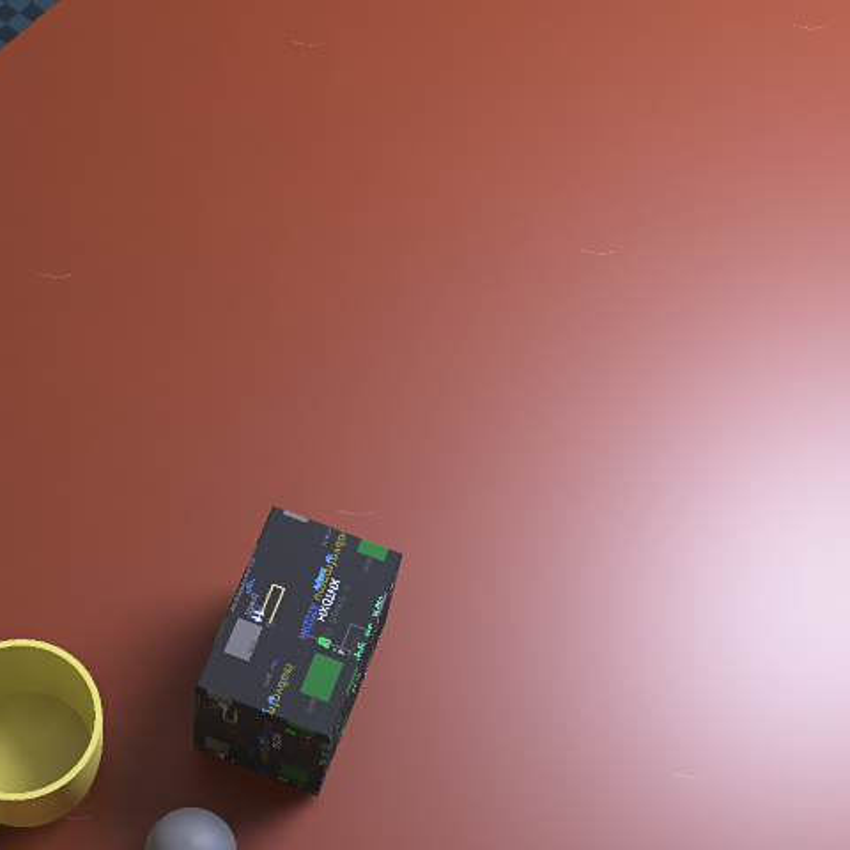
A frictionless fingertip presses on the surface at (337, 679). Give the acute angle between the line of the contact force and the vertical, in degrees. 0°
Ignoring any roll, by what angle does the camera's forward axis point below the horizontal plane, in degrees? 62°
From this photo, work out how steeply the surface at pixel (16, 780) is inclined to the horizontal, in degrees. 0°
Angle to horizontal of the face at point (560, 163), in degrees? 0°
